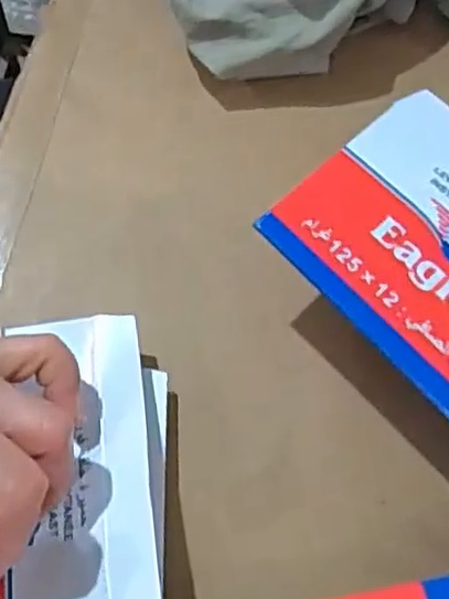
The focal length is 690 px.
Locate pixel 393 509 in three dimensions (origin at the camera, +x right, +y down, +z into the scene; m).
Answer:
(0.064, 0.078, 0.286)

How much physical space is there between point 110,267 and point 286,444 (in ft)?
0.352

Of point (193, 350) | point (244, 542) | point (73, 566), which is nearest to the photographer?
point (73, 566)

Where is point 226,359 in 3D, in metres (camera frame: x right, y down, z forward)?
(0.001, 0.024, 0.306)

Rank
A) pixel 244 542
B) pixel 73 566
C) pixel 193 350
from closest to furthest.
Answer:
pixel 73 566 < pixel 244 542 < pixel 193 350

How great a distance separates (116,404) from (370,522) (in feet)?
0.350

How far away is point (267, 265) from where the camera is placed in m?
0.321

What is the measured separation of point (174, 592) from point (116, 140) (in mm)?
200

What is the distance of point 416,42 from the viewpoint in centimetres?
37.6

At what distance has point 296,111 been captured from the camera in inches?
13.98

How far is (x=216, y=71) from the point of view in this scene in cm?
33.6

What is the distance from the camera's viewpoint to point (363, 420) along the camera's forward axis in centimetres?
30.1

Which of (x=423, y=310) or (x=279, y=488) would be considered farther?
(x=279, y=488)

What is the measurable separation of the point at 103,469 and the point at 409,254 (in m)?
0.138

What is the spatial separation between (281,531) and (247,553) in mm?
15

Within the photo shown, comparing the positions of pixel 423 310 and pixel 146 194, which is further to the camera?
pixel 146 194

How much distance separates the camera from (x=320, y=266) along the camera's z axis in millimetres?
265

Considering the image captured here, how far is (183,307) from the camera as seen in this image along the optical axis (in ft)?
1.030

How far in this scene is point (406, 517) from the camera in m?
0.285

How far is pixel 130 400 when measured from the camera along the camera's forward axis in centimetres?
26.9

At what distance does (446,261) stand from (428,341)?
3.3 cm

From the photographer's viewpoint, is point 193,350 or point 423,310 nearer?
point 423,310

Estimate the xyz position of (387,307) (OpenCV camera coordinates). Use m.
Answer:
(0.059, 0.002, 0.260)
